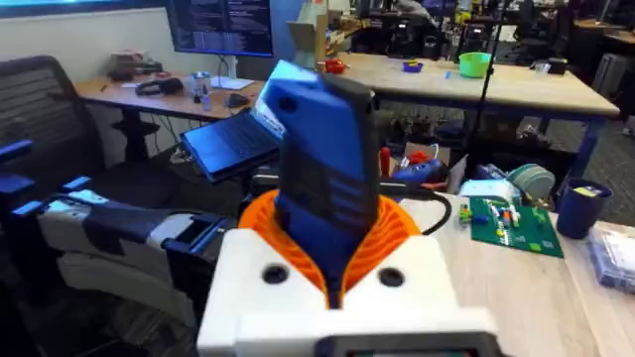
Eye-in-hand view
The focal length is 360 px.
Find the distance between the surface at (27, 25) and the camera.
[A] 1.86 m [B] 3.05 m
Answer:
A
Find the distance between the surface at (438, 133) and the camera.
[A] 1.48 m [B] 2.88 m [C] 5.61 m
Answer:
B
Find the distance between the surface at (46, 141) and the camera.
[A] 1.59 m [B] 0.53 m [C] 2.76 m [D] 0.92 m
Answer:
A
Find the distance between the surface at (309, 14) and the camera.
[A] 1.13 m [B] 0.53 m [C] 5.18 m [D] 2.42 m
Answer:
D
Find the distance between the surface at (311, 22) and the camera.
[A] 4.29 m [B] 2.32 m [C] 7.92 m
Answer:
B
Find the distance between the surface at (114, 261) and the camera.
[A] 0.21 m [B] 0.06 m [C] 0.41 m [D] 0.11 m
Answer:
C
